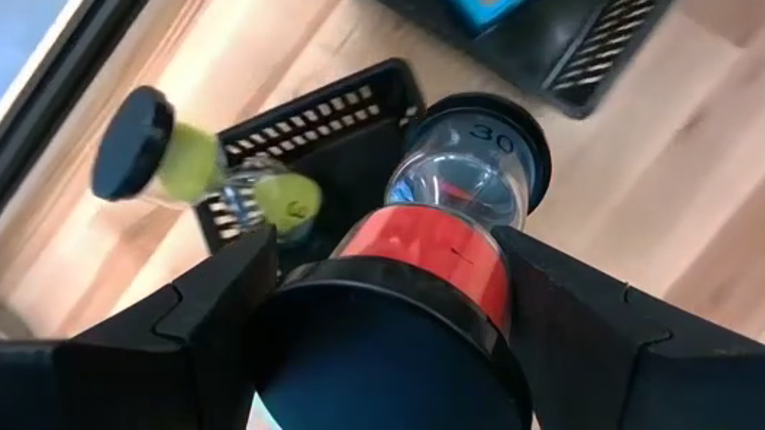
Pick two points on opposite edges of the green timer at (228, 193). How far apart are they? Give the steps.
Actual size ≈ 9.9 cm
Edge pixels: (105, 132), (307, 233)
Apparent size = sqrt((307 - 105)^2 + (233 - 132)^2) = 226 px
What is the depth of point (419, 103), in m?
0.219
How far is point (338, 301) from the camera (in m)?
0.072
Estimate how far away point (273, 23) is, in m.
0.260
